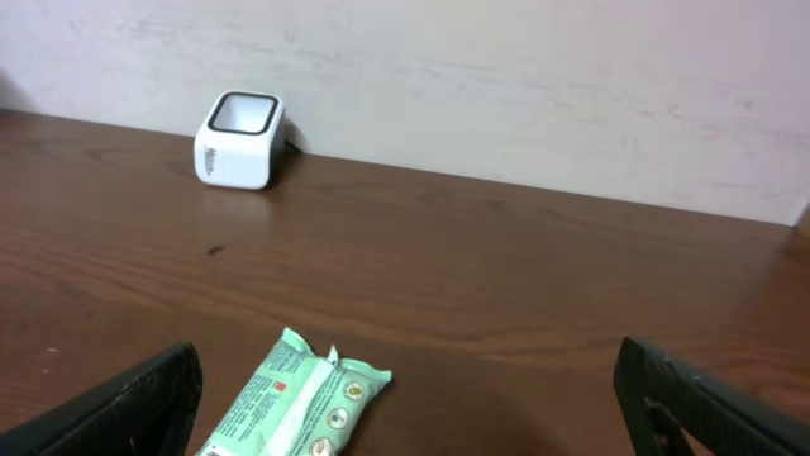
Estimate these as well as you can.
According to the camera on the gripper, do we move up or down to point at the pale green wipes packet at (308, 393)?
down
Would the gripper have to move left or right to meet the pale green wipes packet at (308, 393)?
left
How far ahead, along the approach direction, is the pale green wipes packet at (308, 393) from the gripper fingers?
104 mm
